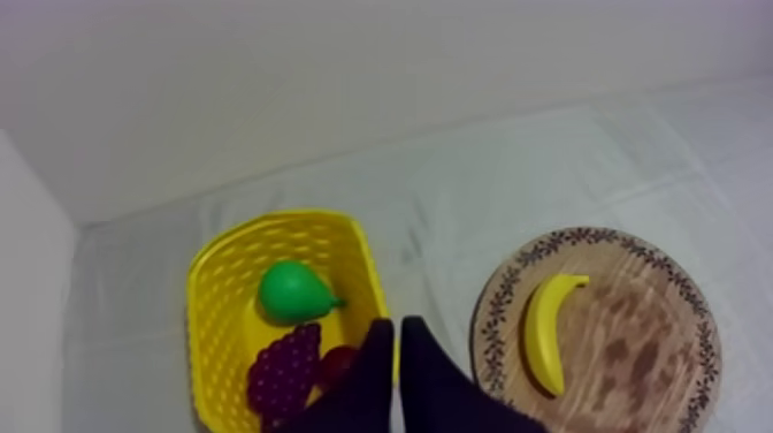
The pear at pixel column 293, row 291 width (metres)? 0.077 m wide.
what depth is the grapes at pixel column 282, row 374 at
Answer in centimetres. The grapes at pixel column 282, row 374 sits about 43.6 cm away.
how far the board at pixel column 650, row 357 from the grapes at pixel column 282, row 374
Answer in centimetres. That's roughly 41.5 cm.
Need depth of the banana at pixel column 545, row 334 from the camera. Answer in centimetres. 44.2 cm, roughly.
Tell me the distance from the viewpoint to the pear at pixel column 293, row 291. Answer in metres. Roughly 0.482 m.
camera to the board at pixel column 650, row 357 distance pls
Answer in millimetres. I'd say 434 mm.
